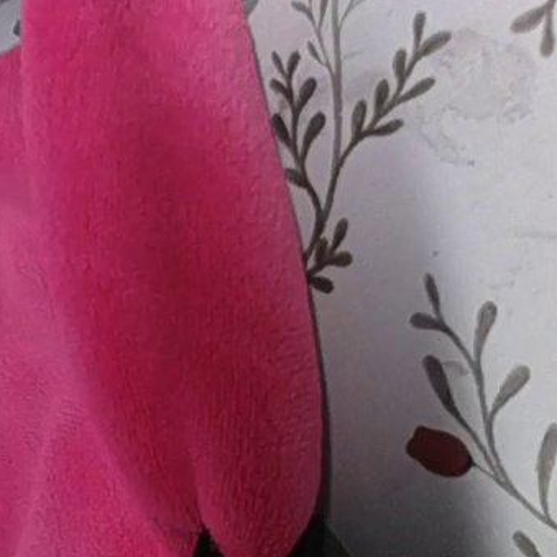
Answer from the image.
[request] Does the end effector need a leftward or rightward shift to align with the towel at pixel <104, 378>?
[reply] Left, I think.
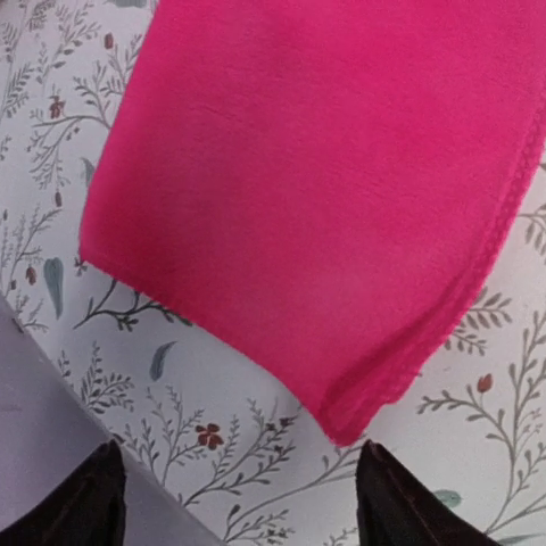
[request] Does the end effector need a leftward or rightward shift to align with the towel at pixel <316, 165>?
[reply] Right, I think.
